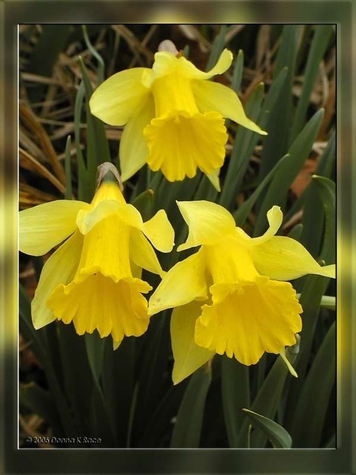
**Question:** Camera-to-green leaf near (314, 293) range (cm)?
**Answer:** 45.4 cm

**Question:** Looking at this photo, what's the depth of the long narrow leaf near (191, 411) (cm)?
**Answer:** 45.8 cm

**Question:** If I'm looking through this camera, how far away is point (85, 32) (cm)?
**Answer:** 46.9 cm

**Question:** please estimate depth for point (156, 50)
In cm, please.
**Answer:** 46.5 cm

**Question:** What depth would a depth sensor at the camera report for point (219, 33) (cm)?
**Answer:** 46.9 cm

